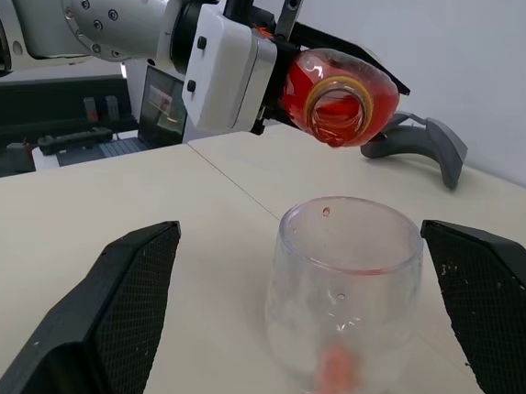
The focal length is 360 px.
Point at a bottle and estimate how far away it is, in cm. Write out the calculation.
Pixel: (321, 81)
Opposite edges: (288, 74), (385, 123)
Size in the image = sqrt((385 - 288)**2 + (123 - 74)**2) = 109 px
Actual size ~ 5.5 cm
Distance = focal length * actual size / size in the image = 360 * 5.5 / 109 = 18.2 cm
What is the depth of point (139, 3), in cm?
19.8
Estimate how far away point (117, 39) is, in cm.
21.4
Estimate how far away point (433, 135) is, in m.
0.538
